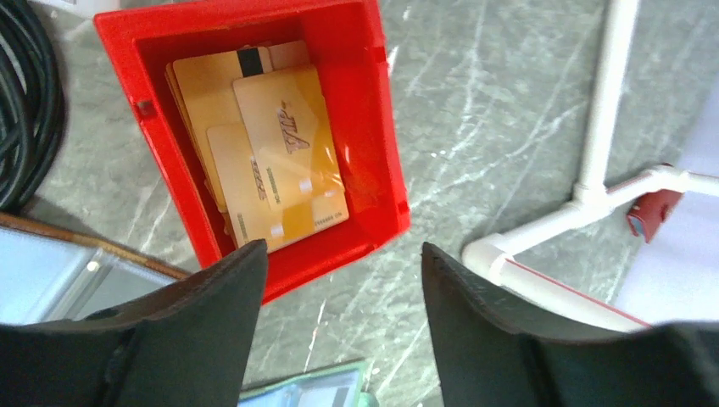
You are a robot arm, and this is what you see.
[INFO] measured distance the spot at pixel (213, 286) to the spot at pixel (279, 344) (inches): 9.1
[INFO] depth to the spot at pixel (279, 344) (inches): 12.0
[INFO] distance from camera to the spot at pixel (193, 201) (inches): 6.4
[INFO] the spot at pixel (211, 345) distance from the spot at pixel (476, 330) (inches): 2.7
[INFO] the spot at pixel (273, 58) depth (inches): 8.7
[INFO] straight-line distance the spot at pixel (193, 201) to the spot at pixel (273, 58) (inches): 4.2
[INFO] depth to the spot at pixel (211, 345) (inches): 3.8
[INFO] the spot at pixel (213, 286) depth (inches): 3.8
